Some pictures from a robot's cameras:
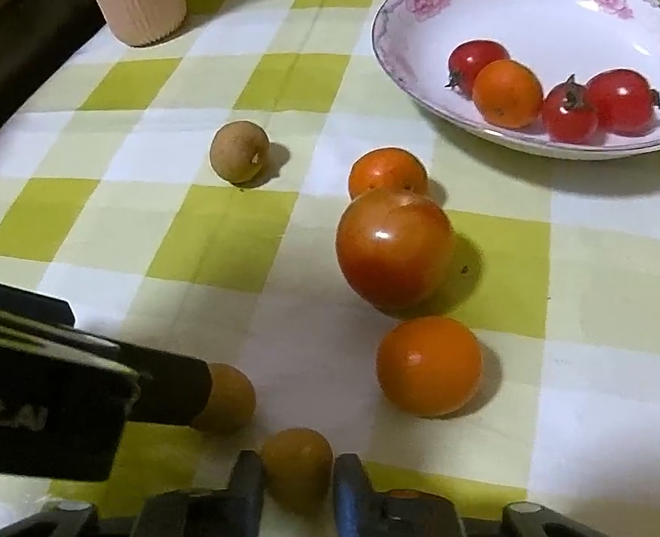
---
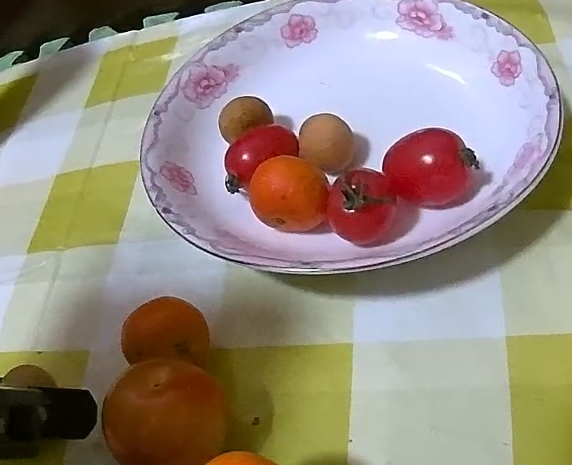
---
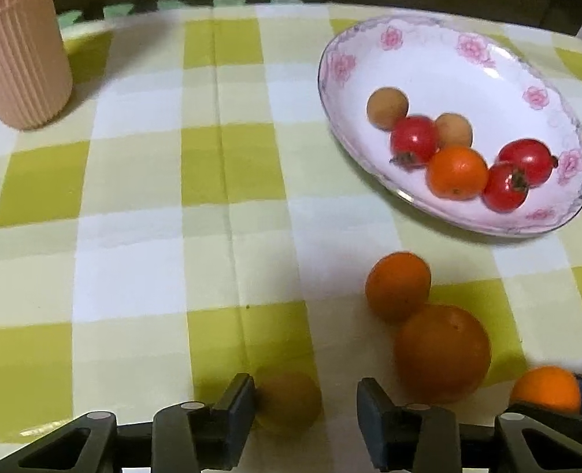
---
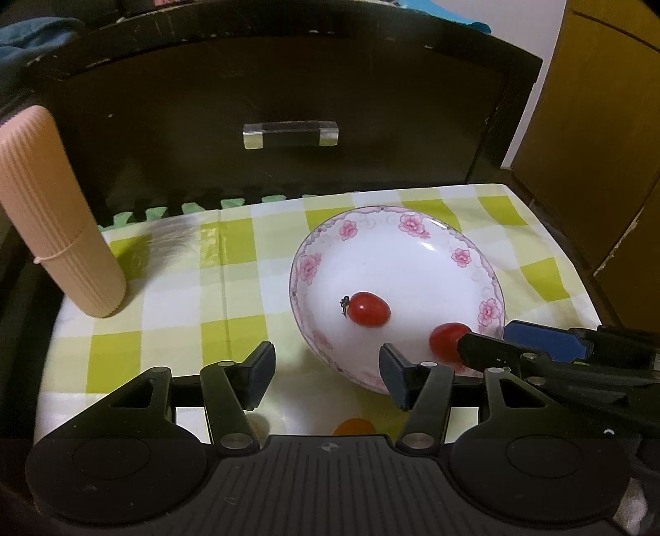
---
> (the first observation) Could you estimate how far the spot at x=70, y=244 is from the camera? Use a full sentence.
The camera sees the spot at x=70, y=244 at a depth of 256 millimeters.
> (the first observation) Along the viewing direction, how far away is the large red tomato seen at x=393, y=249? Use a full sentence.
The large red tomato seen at x=393, y=249 appears at a camera distance of 187 millimeters.
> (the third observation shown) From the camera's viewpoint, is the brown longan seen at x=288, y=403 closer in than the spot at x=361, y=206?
yep
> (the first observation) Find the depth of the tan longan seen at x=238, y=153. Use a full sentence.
The image puts the tan longan seen at x=238, y=153 at a depth of 248 millimeters.
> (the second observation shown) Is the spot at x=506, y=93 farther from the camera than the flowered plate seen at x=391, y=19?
nope
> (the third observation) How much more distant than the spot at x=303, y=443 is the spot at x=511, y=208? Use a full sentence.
The distance from the camera to the spot at x=511, y=208 exceeds that to the spot at x=303, y=443 by 49 millimeters.
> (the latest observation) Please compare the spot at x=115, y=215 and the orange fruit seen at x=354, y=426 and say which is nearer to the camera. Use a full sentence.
Checking the spot at x=115, y=215 against the orange fruit seen at x=354, y=426, the one with less depth is the orange fruit seen at x=354, y=426.
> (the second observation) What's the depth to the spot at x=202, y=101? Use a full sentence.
The z-distance from the camera to the spot at x=202, y=101 is 294 millimeters.
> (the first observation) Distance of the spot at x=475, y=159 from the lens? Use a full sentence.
The spot at x=475, y=159 lies at roughly 253 millimeters from the camera.
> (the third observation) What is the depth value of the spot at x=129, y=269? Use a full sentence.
By my estimate, the spot at x=129, y=269 is 199 millimeters from the camera.
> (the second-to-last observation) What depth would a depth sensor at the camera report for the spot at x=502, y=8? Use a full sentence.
The camera depth at the spot at x=502, y=8 is 327 millimeters.
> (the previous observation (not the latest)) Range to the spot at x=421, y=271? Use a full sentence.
In camera coordinates, the spot at x=421, y=271 has a depth of 187 millimeters.
